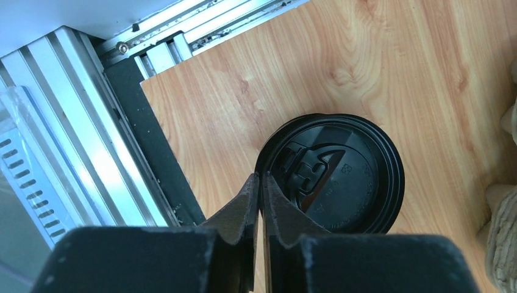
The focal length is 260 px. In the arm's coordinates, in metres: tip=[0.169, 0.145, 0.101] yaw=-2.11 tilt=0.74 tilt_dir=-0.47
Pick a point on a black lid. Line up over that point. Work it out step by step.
Black lid: at (329, 155)
Where the gripper would land: (267, 152)
Error right in the picture ≈ 0.041 m
Error up in the picture ≈ 0.011 m
Picture right, in the arm's axes = (cos(yaw), sin(yaw)) = (cos(-2.11), sin(-2.11)) = (-0.513, -0.858)
Picture up, in the arm's axes = (-sin(yaw), cos(yaw)) = (0.858, -0.513)
Move = error right × picture right + error up × picture up = 0.041 × (-0.513, -0.858) + 0.011 × (0.858, -0.513) = (-0.012, -0.041) m
Target = tip + move = (0.169, 0.145) + (-0.012, -0.041) = (0.157, 0.104) m
Distance to move = √((-0.012)² + (-0.041)²) = 0.043 m
Lined up already (within 0.02 m)? 0.043 ≥ 0.02, so no
